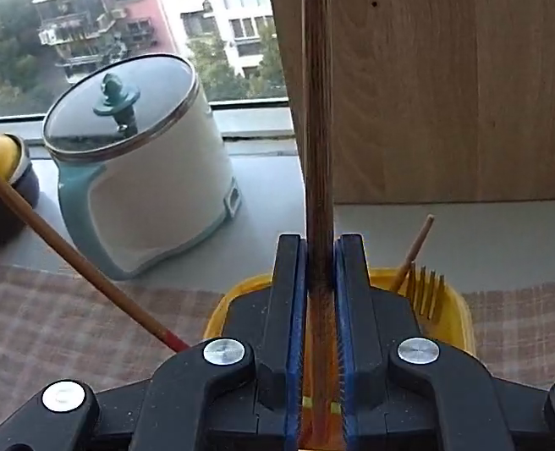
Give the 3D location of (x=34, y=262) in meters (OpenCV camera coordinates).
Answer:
(-0.288, 0.055, 0.574)

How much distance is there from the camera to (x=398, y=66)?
1.382ft

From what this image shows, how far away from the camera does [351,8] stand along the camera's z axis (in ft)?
1.307

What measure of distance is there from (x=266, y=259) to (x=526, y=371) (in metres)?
0.262

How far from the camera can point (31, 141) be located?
0.736m

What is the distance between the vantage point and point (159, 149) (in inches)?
17.62

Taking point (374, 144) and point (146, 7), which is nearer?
point (374, 144)

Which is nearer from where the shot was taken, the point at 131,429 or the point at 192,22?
the point at 131,429

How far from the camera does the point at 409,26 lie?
0.396 metres

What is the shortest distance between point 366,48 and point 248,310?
367 mm

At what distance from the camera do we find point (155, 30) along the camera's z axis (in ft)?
1.974

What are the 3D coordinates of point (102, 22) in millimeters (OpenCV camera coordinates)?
(-231, -251, 608)

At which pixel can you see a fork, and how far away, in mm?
(425,281), 285 mm

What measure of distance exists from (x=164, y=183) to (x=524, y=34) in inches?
13.48

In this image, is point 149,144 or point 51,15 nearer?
point 149,144

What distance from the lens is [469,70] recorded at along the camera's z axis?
0.406 meters

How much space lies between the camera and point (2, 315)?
20.64 inches

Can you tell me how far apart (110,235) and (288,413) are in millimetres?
414
